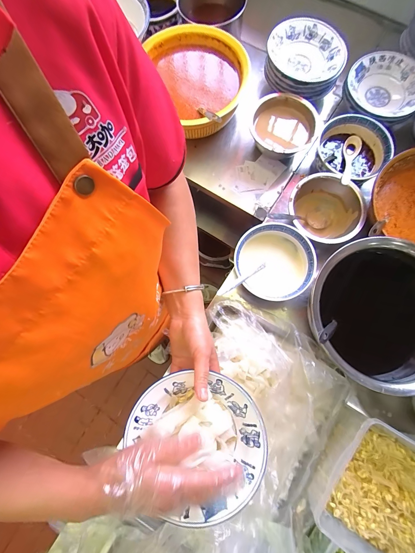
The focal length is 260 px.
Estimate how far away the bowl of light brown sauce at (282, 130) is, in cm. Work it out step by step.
Edges: (250, 126), (323, 125)
Actual size ≈ 20.1 cm
Size in pixels = sqrt((323 - 250)^2 + (126 - 125)^2) = 73 px
Depth = focal length * actual size / size in pixels = 260 * 20.1 / 73 = 71.6 cm
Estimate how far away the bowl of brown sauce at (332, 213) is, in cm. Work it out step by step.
Edges: (288, 208), (366, 208)
Actual size ≈ 19.5 cm
Size in pixels = 366 - 288 = 78 px
Depth = focal length * actual size / size in pixels = 260 * 19.5 / 78 = 65.0 cm
